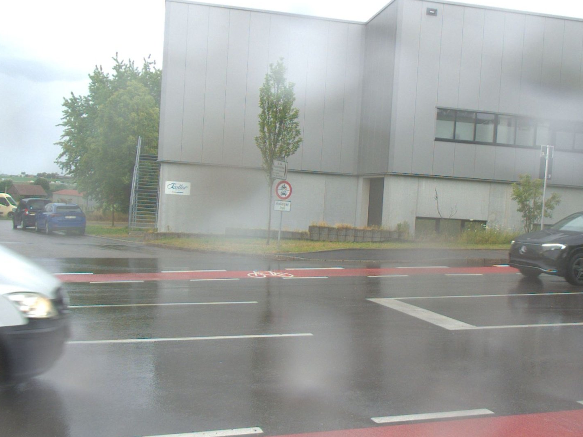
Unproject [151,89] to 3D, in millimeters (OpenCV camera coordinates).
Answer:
(-15847, -13900, 75163)

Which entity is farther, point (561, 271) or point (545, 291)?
point (561, 271)

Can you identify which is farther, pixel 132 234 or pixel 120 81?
pixel 120 81

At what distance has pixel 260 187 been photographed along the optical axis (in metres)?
33.2

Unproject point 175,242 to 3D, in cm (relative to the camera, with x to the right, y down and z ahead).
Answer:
(-430, 84, 2458)

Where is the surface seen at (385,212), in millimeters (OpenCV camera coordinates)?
(4258, -269, 29707)

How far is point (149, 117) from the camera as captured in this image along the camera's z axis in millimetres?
60351

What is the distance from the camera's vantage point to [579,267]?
14499 mm

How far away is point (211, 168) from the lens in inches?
1291

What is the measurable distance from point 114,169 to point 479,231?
23.3 metres

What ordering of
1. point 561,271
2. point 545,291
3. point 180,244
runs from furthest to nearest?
point 180,244, point 561,271, point 545,291

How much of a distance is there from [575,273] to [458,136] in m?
14.5

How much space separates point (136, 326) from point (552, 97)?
87.4 ft

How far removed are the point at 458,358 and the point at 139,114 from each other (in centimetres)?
5678

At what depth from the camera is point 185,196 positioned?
32.6 metres

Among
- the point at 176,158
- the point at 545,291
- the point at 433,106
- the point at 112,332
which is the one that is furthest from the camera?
the point at 176,158

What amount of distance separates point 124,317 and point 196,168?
23.7 metres

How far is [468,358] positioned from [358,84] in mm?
27686

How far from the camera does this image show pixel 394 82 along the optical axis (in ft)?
94.4

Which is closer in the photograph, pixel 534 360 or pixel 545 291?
pixel 534 360

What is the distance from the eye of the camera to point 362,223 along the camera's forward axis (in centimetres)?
3352

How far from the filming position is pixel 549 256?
15.1 meters

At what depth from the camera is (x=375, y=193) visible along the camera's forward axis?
107 feet
